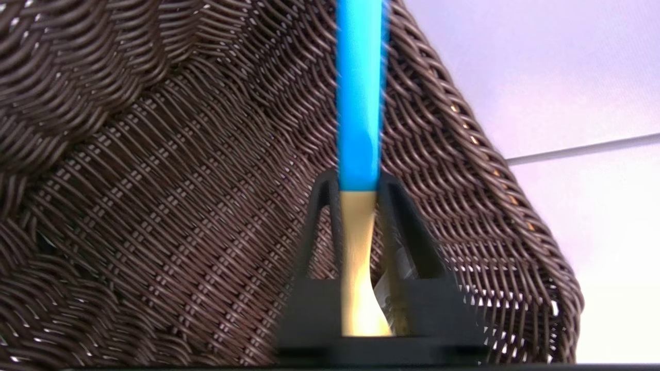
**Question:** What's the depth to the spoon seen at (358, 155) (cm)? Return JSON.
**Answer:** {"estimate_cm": 12.0}

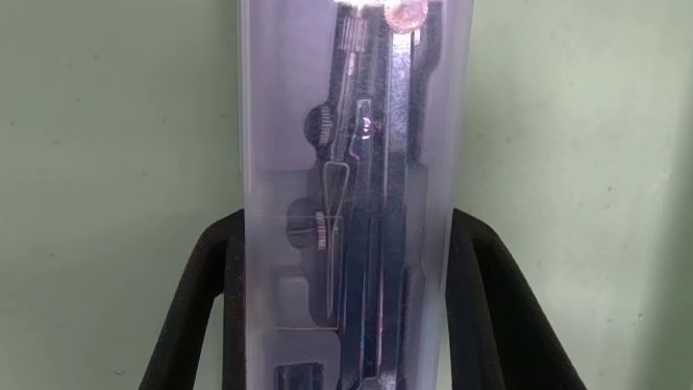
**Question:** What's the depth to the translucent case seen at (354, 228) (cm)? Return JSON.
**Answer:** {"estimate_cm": 14.5}

